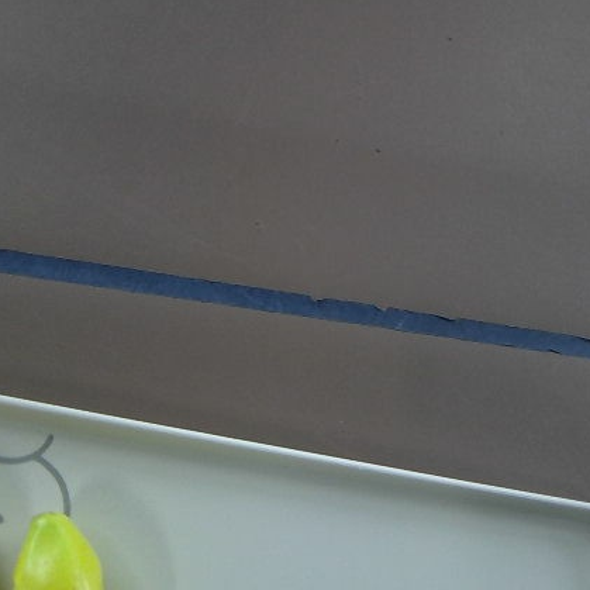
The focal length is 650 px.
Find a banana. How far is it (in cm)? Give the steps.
Location: (58, 561)
Edges: (20, 551), (93, 551)
Span in the image = 93 − 20 = 73 px
Physical span ≈ 2.4 cm
Depth = focal length × physical span / span in the image = 650 × 2.4 / 73 = 21.4 cm
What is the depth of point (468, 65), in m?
0.342
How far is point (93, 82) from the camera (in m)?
0.296
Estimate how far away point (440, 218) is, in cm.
31.8
